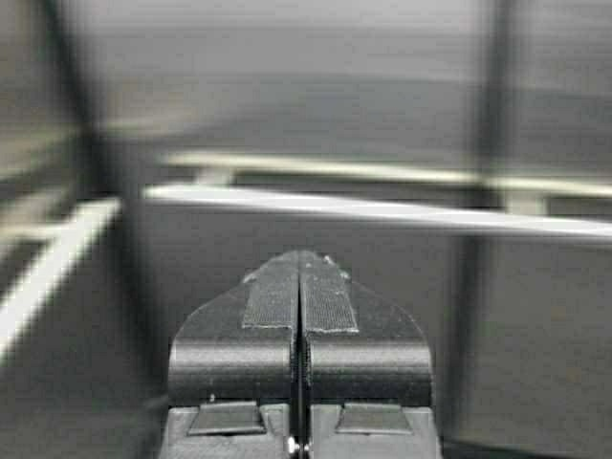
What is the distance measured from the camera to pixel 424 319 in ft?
2.706
